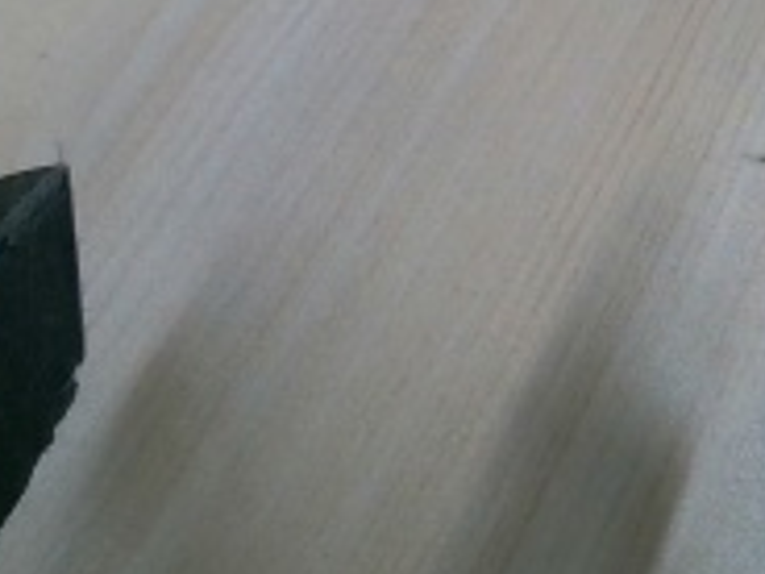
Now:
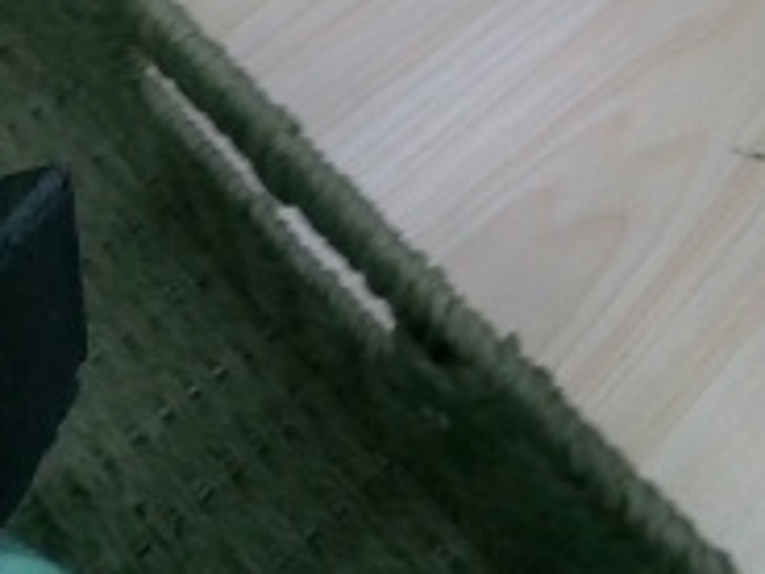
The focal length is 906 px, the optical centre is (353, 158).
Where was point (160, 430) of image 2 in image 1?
out of view
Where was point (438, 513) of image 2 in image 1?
out of view
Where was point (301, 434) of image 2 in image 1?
out of view
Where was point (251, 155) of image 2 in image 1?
out of view
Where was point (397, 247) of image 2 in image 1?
moved
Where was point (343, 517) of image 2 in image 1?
out of view
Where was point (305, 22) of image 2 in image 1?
out of view
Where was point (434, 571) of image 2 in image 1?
out of view
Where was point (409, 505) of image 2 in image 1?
out of view
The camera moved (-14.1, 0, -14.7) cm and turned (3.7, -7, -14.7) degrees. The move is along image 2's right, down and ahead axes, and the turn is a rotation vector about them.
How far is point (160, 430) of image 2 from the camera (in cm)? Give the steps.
In image 1: out of view, so can't triangulate
Estimated depth ≈ 23.2 cm
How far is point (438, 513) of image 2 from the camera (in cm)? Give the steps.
In image 1: out of view, so can't triangulate
Estimated depth ≈ 22.4 cm
